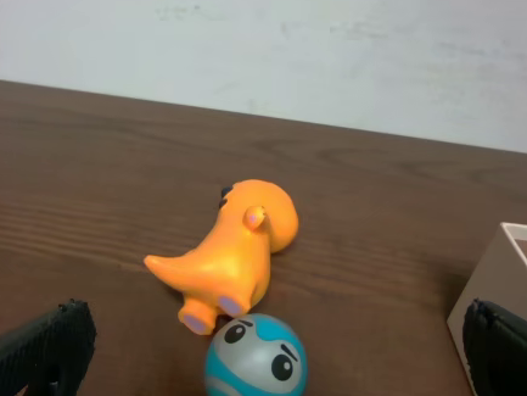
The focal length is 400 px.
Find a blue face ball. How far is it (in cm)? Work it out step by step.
Pixel: (256, 357)
Edges: (207, 357), (306, 357)
Span in the image = 306 - 207 = 99 px
True span: about 5.4 cm
Distance from the camera = focal length * true span / span in the image = 400 * 5.4 / 99 = 21.8 cm
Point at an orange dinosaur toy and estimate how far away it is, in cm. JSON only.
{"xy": [220, 272], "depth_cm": 25.6}
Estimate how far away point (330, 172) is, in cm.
49.2
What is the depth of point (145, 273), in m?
0.32
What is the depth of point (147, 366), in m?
0.25
